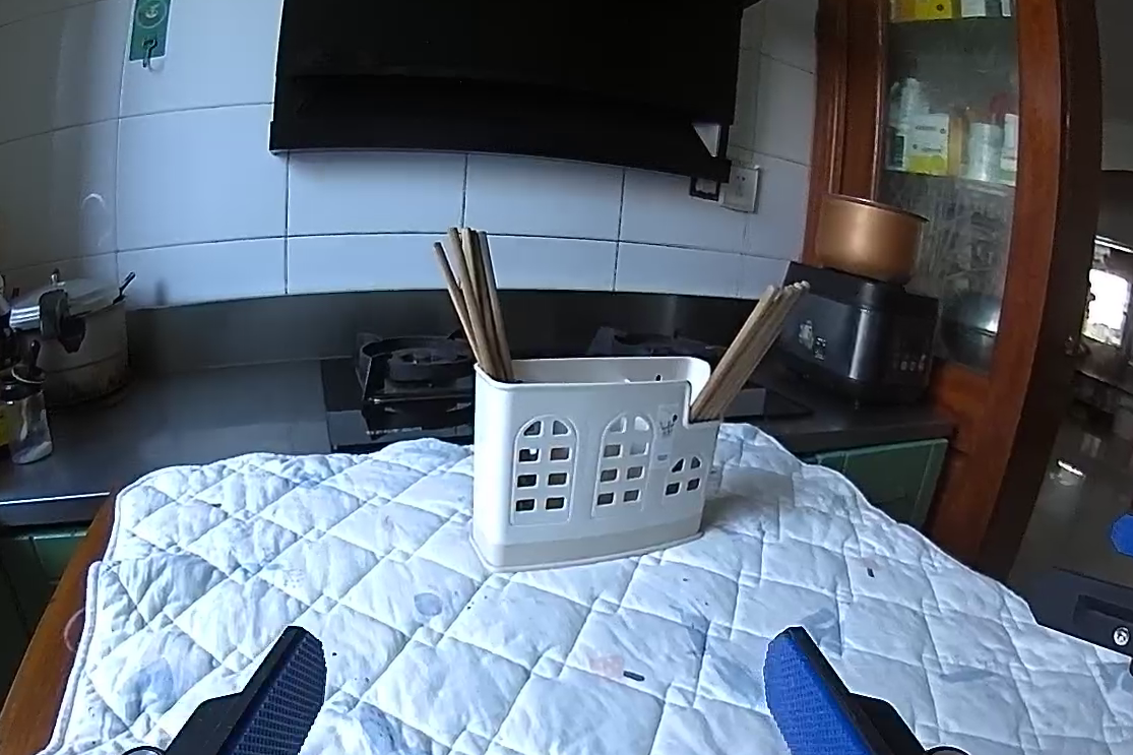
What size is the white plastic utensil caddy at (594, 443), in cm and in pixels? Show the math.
True size ~ 15.9 cm
Edges: (593, 357), (597, 560)
Apparent size = sqrt((597 - 593)**2 + (560 - 357)**2) = 203 px
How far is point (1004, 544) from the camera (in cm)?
110.6
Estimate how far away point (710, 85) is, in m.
1.082
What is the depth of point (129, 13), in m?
0.714
